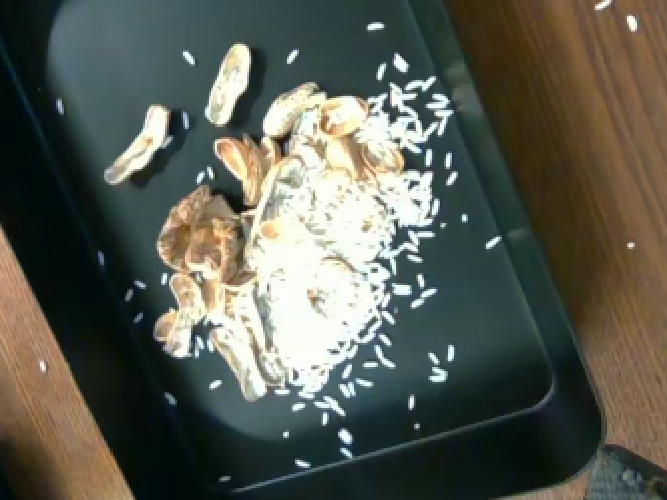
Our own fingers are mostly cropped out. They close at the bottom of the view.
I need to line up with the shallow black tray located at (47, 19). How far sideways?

Should be 97 mm left.

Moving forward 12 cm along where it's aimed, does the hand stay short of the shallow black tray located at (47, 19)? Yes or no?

Yes

